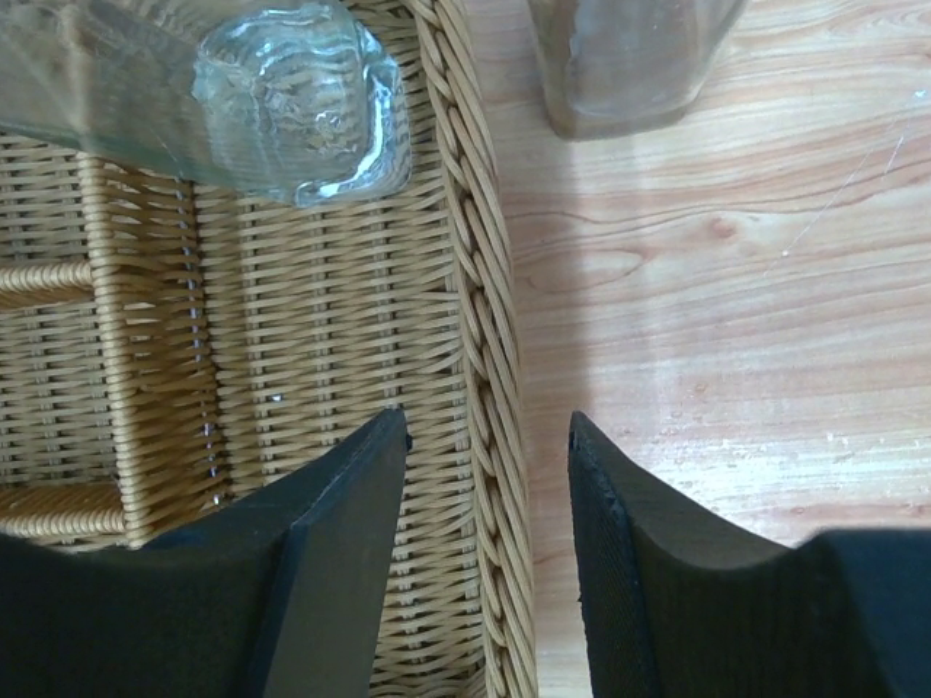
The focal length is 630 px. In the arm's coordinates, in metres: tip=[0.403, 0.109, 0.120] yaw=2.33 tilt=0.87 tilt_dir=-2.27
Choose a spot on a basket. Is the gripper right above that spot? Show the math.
Basket: pixel (163, 327)
Spot straight below the gripper: (502, 410)
Error right in the image ~ -0.127 m
Error up in the image ~ 0.025 m
Image right, in the arm's axes = (cos(yaw), sin(yaw)) = (cos(2.33), sin(2.33)) = (-0.688, 0.725)
Image up, in the arm's axes = (-sin(yaw), cos(yaw)) = (-0.725, -0.688)
Move = error right * image right + error up * image up = -0.127 * (-0.688, 0.725) + 0.025 * (-0.725, -0.688) = (0.069, -0.109) m
Target = tip + move = (0.403, 0.109) + (0.069, -0.109) = (0.472, 0.000) m
Length of the move = sqrt(0.069**2 + (-0.109)**2) = 0.129 m
Lined up (within 0.02 m)? 0.129 >= 0.02, so no
